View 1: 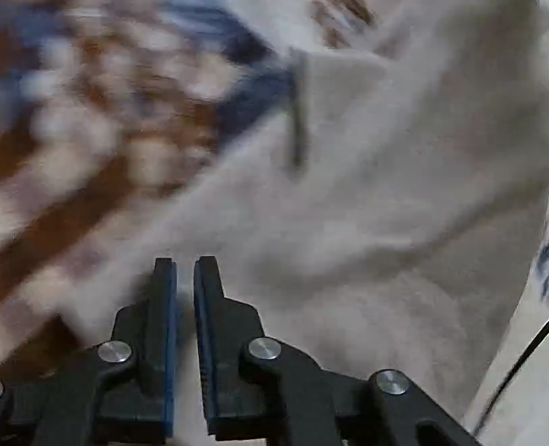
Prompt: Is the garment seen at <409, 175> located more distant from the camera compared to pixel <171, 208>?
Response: Yes.

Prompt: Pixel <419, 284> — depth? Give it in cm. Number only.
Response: 17.1

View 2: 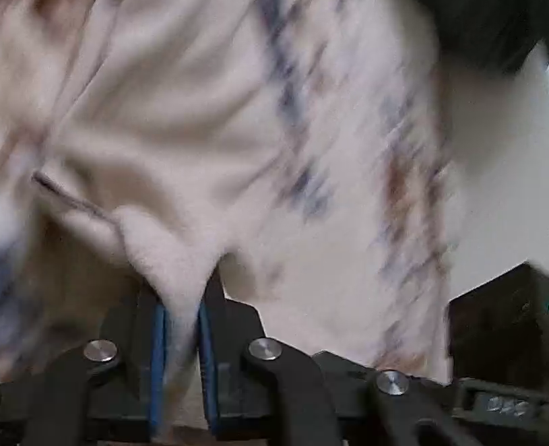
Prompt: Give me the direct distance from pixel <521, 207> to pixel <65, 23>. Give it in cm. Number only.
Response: 95.2

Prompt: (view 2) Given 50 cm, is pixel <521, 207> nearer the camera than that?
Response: No.

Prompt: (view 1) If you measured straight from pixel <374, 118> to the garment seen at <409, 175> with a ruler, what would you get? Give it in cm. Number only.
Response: 2.9

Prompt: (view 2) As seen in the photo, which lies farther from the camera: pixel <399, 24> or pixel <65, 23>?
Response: pixel <399, 24>

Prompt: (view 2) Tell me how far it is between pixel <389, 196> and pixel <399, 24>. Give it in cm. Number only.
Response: 34.3

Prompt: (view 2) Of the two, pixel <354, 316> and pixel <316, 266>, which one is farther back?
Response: pixel <354, 316>

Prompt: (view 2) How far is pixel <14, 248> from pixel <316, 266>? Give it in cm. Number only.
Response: 29.7

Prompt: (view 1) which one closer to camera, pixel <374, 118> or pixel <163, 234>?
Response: pixel <163, 234>

